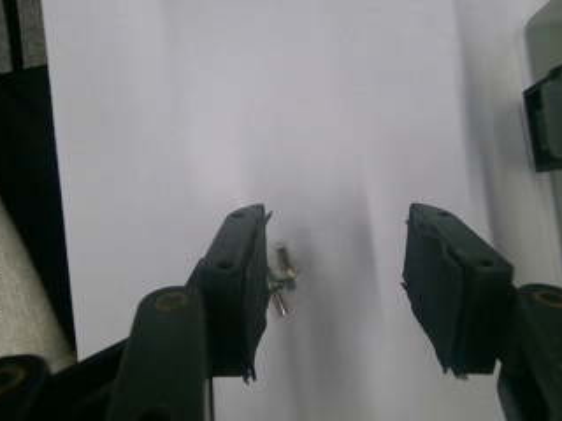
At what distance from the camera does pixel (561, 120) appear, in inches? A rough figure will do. I'd estimate 4 in.
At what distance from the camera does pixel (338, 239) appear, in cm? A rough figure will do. Roughly 13 cm.
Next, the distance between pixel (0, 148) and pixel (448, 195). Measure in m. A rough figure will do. 0.23 m or so.
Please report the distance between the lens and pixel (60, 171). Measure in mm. I'd say 134 mm.
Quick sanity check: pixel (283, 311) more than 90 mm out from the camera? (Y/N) Y
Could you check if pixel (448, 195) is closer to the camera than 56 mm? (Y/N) N
